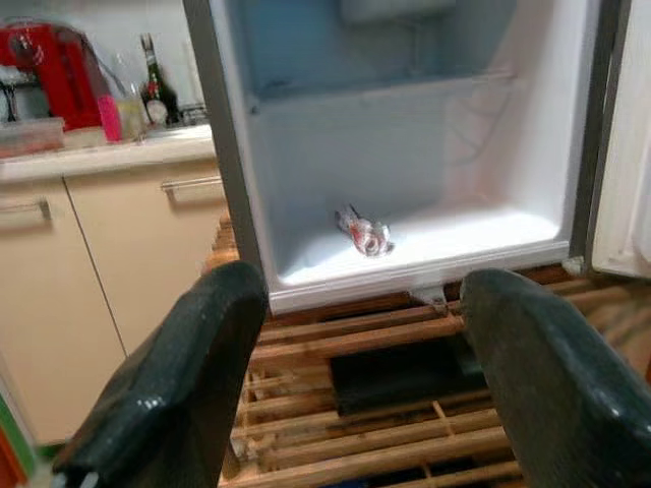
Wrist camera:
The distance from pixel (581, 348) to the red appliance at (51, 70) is 136.4 centimetres.
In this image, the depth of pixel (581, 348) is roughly 6.4 centimetres.
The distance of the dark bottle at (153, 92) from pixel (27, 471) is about 102.5 centimetres.
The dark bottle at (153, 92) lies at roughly 111.4 centimetres from the camera.
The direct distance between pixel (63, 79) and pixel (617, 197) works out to 127.2 centimetres.
